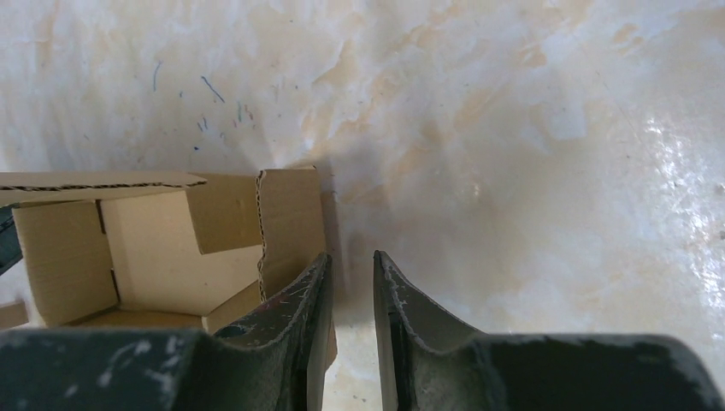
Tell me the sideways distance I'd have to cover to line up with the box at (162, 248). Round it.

14 centimeters to the left

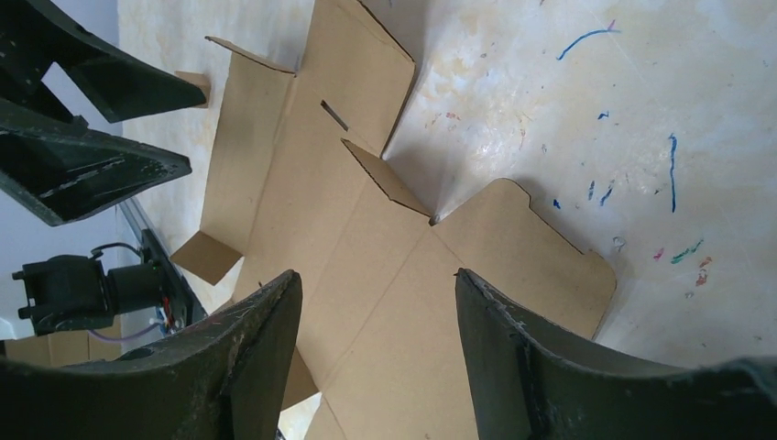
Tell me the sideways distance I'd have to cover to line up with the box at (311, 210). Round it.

5 centimeters to the left

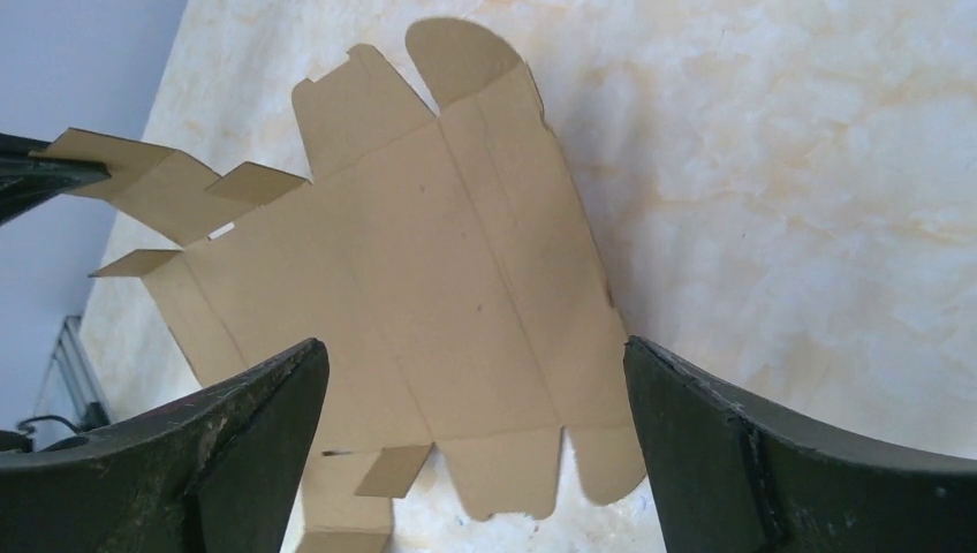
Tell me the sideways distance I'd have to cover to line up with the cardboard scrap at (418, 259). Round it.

3 centimeters to the left

